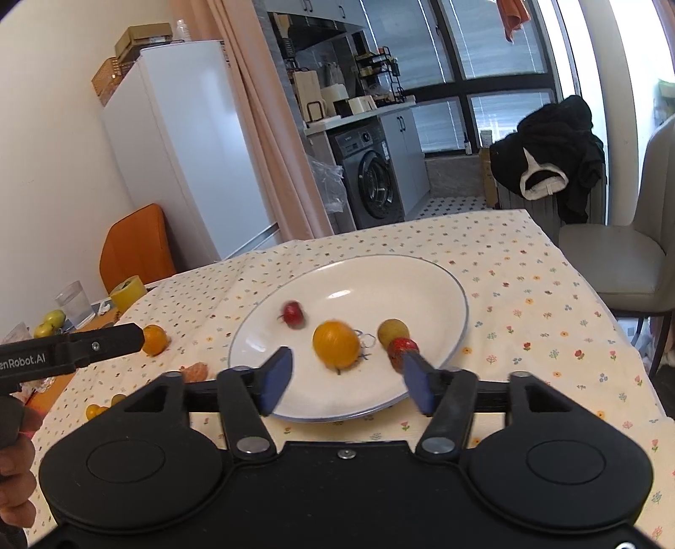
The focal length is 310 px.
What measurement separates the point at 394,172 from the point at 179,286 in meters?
1.856

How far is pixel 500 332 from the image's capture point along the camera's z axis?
23.6 centimetres

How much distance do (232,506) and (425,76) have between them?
2.920 m

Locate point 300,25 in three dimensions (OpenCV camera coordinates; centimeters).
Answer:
(-27.3, -148.5, 138.9)

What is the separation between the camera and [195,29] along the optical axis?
0.937 meters

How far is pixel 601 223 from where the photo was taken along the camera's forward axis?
0.900 metres

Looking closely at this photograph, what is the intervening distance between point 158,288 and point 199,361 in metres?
0.332

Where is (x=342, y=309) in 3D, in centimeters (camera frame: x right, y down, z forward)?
(-0.4, 3.1, 31.7)

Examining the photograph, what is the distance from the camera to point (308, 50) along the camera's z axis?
209.3 centimetres

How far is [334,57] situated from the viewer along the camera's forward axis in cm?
233.3

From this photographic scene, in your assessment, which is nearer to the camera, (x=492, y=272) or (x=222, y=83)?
(x=492, y=272)

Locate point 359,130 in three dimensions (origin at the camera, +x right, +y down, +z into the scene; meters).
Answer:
(0.077, -0.880, 1.727)

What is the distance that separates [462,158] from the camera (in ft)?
7.791

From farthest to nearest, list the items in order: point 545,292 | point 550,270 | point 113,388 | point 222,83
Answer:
1. point 222,83
2. point 113,388
3. point 550,270
4. point 545,292

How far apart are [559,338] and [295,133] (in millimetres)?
1273

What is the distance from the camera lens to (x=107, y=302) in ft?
2.016

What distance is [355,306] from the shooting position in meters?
0.315

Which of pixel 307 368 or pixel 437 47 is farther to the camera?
pixel 437 47

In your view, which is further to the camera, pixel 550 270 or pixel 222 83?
pixel 222 83

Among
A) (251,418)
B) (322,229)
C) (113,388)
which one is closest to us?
(251,418)

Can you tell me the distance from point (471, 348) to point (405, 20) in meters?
2.930

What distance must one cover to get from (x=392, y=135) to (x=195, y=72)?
1503mm

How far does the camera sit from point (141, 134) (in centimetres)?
89.8
